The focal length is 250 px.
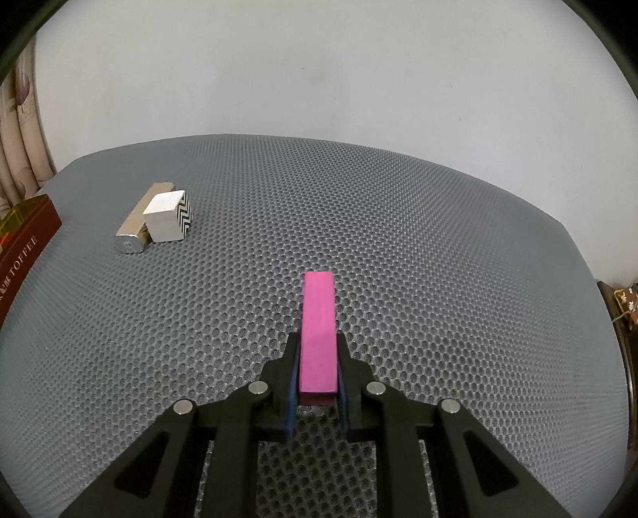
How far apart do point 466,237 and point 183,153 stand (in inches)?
17.51

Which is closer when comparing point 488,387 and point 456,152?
point 488,387

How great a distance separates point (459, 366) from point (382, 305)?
75mm

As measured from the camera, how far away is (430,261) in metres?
0.21

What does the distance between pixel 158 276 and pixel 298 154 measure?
0.849 feet

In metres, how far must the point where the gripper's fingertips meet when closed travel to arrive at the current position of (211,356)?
0.07

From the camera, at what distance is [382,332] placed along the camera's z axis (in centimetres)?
16.0

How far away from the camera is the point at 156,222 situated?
18.1 cm

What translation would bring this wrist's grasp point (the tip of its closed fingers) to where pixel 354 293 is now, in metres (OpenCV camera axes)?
(0.026, -0.021, 0.051)

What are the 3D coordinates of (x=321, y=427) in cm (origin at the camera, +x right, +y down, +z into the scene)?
(0.2, 8.7, 11.6)

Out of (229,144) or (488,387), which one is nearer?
(488,387)

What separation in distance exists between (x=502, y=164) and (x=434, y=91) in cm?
19.4

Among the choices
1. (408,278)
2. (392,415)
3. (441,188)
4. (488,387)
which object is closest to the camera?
(392,415)

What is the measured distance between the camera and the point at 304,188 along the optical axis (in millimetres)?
270

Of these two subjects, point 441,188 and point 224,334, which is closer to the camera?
point 224,334

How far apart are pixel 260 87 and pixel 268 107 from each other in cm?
4.3

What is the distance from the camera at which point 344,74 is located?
29.0cm

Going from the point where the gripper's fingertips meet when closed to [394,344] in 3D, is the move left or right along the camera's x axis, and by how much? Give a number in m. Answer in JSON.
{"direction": "right", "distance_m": 0.051}

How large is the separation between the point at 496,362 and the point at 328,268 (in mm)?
158

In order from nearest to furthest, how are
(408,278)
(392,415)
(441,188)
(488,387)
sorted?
(392,415)
(488,387)
(408,278)
(441,188)

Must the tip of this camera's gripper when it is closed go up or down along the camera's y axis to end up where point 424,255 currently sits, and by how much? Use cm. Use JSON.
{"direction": "up", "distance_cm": 5.2}

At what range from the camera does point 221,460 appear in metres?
0.04

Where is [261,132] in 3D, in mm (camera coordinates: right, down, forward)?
(-105, -256, 391)

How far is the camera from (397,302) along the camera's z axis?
6.99 inches

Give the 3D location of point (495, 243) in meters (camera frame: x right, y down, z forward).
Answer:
(0.215, -0.035, 0.240)

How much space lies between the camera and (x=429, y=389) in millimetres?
133

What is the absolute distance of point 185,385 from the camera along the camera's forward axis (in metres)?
0.12
